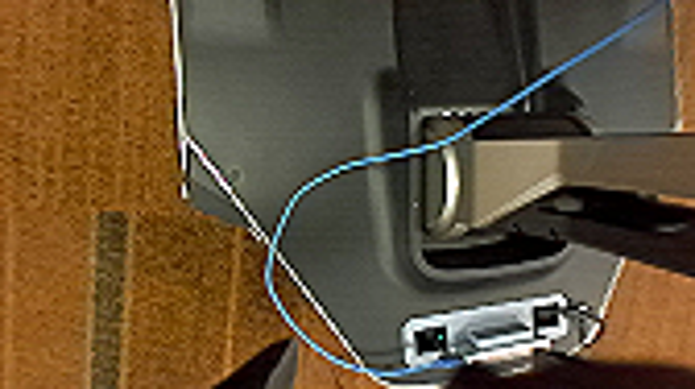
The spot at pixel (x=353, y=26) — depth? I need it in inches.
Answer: 15.7
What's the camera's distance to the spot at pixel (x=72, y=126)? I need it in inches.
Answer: 23.5
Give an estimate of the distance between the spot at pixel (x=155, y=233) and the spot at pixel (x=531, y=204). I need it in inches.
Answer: 23.4
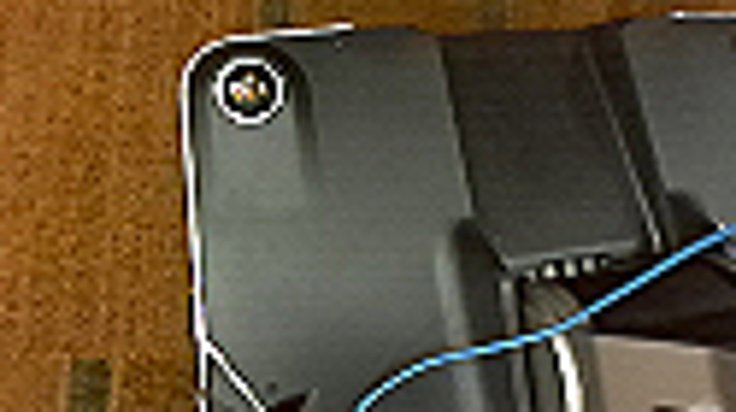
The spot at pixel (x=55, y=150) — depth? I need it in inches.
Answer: 26.5
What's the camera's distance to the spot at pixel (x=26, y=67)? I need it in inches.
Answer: 26.6
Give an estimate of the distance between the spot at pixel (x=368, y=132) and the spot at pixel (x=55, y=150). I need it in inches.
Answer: 17.5
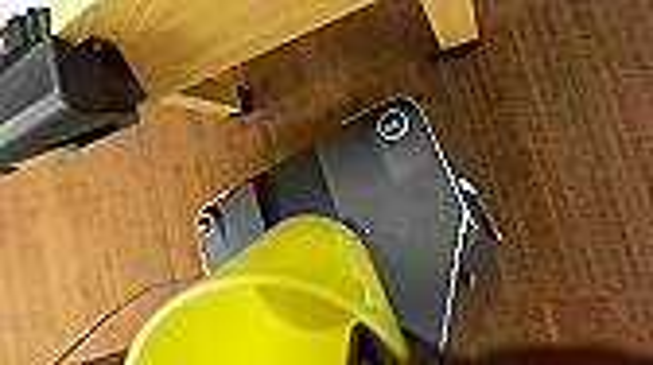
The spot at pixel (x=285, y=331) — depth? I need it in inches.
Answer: 6.3
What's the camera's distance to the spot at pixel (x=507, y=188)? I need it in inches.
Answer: 31.6
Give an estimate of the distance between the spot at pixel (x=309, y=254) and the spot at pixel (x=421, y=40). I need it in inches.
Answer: 34.0
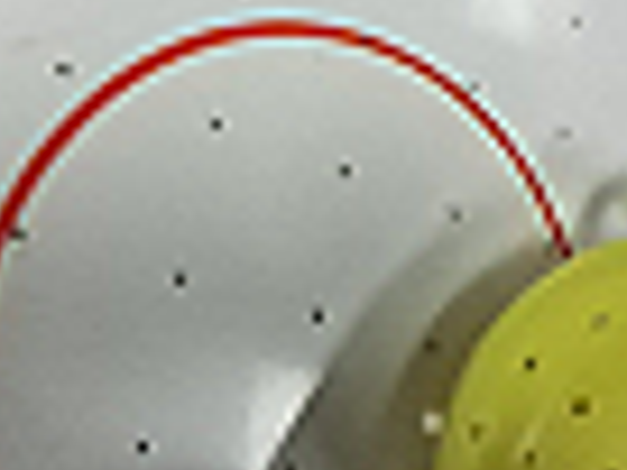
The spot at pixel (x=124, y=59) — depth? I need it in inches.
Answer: 5.2
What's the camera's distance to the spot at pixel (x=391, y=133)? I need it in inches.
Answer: 6.2
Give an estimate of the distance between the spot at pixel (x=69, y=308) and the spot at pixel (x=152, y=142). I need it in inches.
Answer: 1.2
